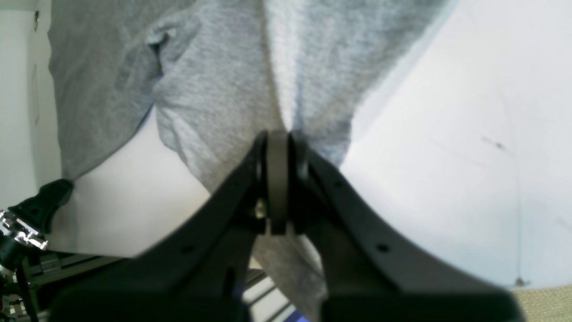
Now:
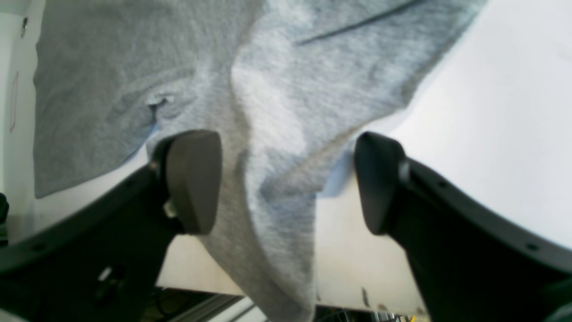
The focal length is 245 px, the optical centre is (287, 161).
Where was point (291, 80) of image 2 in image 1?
out of view
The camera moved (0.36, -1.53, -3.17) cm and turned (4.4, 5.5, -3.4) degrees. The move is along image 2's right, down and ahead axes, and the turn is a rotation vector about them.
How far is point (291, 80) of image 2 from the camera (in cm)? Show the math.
Match in image 1: out of view, so can't triangulate
Depth ≈ 11.9 cm
